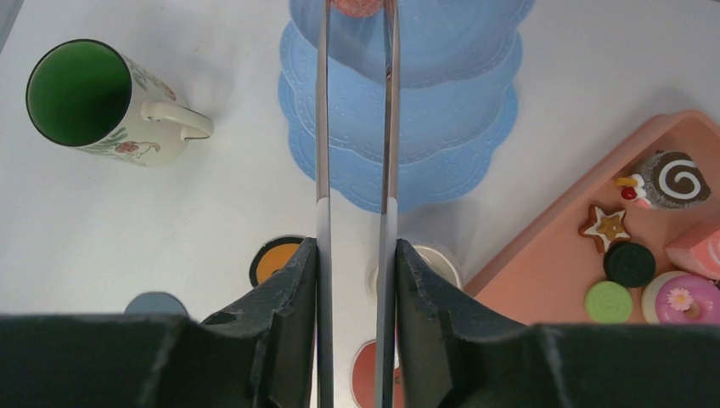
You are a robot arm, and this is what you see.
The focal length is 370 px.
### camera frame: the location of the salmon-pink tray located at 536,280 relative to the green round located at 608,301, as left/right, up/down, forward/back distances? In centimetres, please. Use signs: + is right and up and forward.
(-6.8, +1.9, +1.4)

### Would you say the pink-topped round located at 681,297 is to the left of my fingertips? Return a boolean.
False

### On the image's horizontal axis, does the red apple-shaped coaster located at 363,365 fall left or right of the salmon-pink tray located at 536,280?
left

